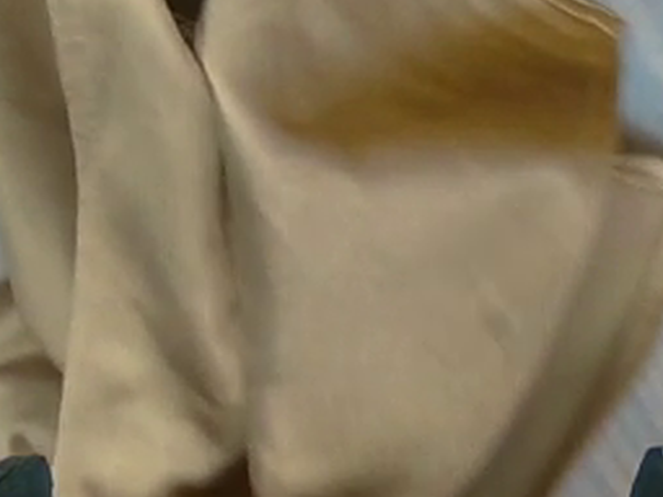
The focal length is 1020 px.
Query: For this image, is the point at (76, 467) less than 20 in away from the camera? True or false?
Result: true
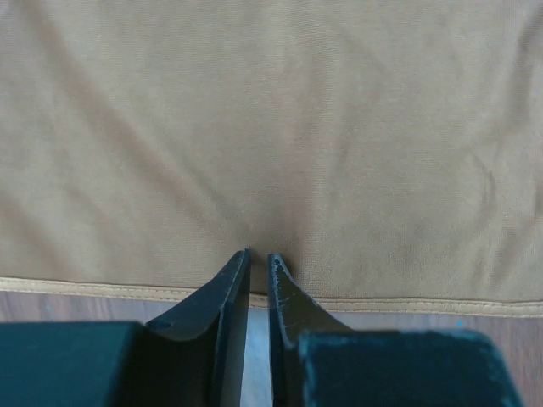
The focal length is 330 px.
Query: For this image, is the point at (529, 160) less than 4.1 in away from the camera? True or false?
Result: false
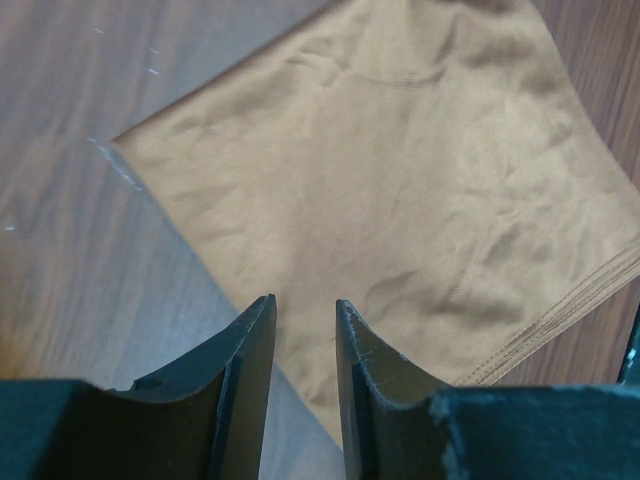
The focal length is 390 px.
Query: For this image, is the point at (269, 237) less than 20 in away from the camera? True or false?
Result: true
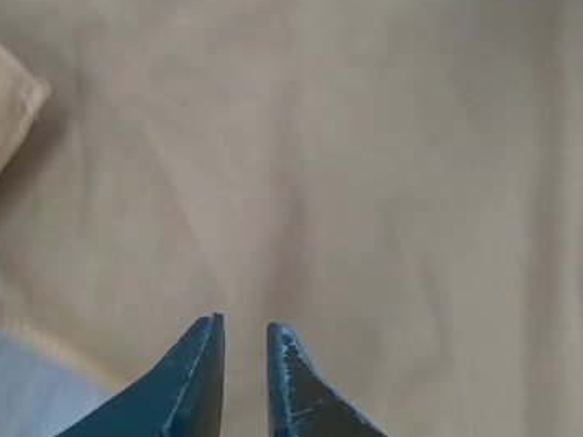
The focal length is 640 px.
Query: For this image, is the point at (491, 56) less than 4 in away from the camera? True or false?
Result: false
